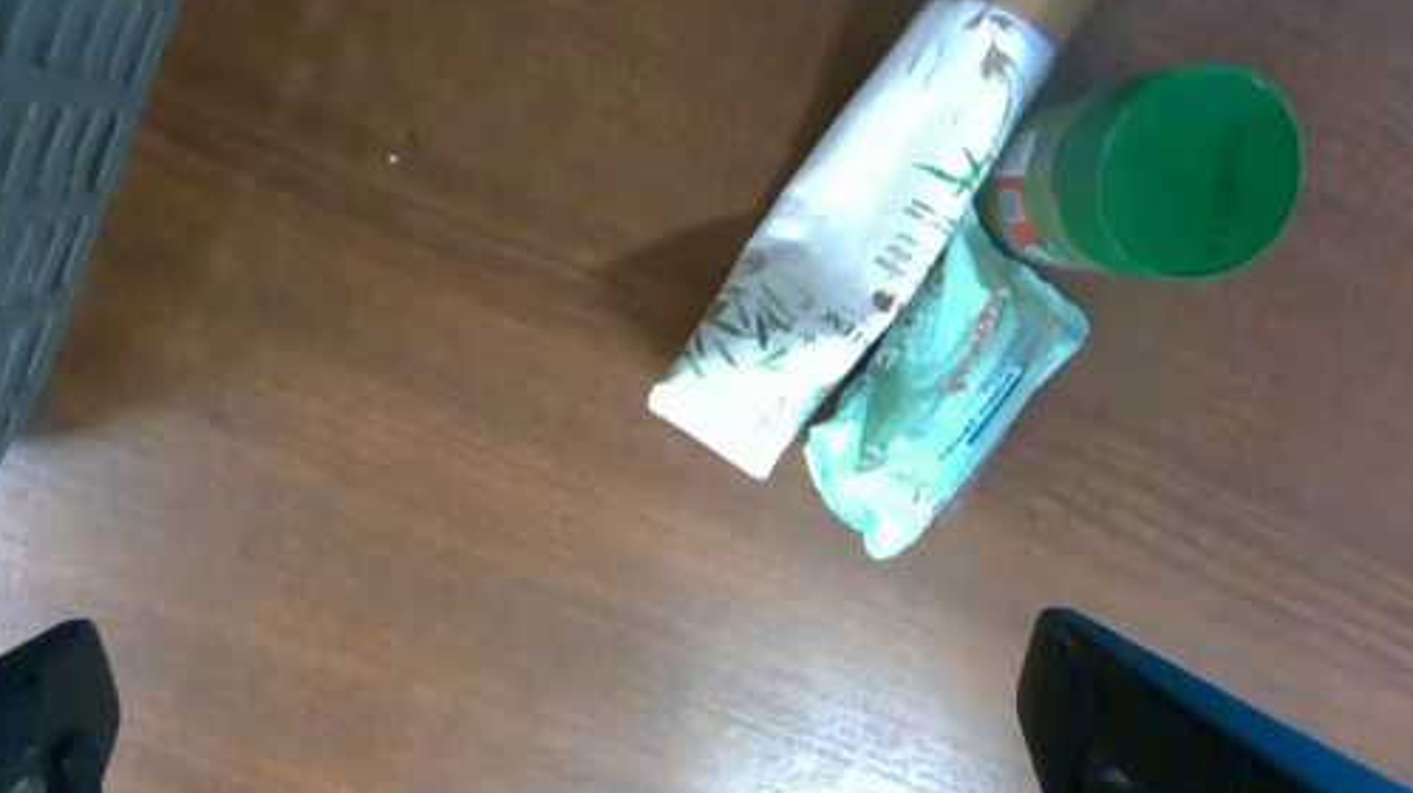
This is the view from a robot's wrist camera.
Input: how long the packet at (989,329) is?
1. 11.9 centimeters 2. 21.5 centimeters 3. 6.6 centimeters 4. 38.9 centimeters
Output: 1
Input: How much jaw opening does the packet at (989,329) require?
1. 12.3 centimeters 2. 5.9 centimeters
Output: 2
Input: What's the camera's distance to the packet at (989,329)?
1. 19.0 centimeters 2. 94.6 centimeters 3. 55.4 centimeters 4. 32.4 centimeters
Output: 4
